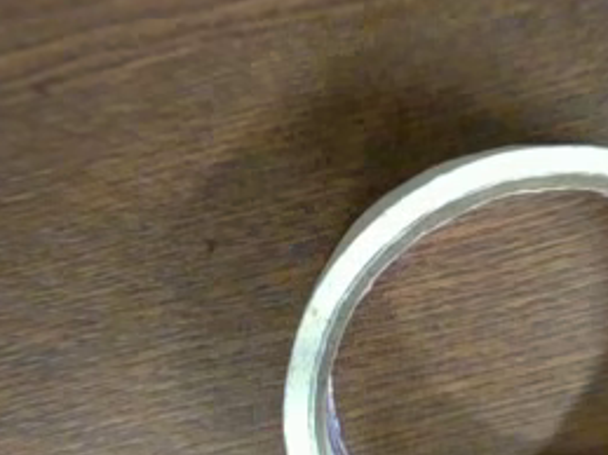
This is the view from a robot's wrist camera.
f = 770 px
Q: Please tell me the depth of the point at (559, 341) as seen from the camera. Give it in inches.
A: 6 inches from the camera.
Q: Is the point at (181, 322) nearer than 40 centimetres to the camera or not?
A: Yep.
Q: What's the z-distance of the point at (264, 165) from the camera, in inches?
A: 6 inches, roughly.
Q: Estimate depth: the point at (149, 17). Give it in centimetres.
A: 15 centimetres from the camera.
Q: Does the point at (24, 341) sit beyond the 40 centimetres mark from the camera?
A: Nope.
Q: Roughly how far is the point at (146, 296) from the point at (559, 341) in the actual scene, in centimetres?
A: Straight line: 8 centimetres.
